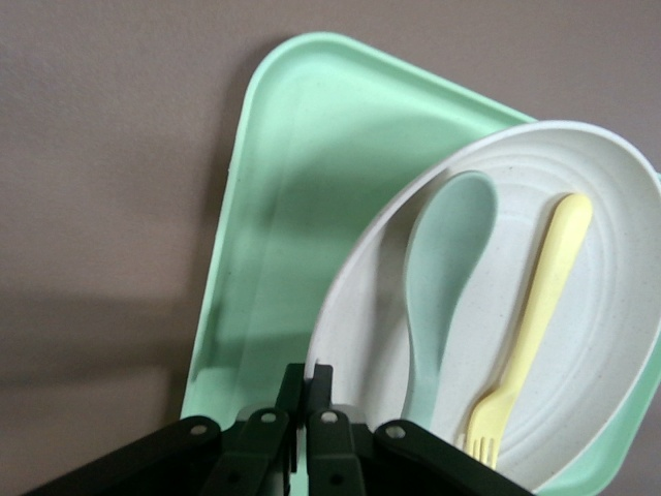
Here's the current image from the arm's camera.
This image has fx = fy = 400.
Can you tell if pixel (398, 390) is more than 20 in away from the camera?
no
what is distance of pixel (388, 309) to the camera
Roughly 6.8 in.
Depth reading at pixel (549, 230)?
It's roughly 7.2 in from the lens.
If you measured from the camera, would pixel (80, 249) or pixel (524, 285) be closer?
I'd say pixel (80, 249).
